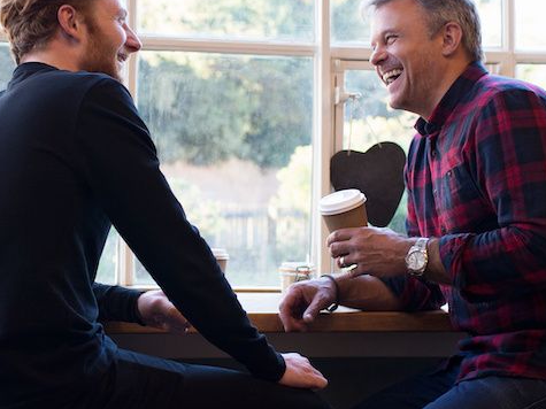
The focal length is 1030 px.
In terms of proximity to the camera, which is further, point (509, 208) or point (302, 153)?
point (302, 153)

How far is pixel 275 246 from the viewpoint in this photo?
3005 mm

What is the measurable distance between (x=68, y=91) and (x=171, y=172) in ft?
4.10

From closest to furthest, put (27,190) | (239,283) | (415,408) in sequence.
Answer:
(27,190) → (415,408) → (239,283)

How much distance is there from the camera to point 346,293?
2.27m

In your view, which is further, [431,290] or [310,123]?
[310,123]

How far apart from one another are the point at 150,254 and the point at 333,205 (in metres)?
0.54

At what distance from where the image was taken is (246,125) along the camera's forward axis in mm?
3001

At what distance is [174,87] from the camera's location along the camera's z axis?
2943mm

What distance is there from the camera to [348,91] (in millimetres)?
3031

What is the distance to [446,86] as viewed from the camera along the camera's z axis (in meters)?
2.21

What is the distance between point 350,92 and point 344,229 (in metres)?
0.98

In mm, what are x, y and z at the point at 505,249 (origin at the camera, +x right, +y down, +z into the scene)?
(409, 80, 1868)

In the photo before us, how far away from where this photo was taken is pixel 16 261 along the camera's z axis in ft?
5.33

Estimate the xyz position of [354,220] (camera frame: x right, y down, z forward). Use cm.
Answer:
(17, 3, 213)

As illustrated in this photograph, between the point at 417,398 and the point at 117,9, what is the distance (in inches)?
40.9

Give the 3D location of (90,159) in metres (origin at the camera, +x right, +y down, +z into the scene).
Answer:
(-0.30, -0.08, 1.69)

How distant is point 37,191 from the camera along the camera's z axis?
5.40ft

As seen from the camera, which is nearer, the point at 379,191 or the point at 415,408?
the point at 415,408

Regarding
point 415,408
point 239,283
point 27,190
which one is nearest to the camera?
point 27,190

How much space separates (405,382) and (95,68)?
3.27 ft

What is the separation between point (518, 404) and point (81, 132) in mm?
942

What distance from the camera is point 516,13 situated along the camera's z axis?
3152 millimetres
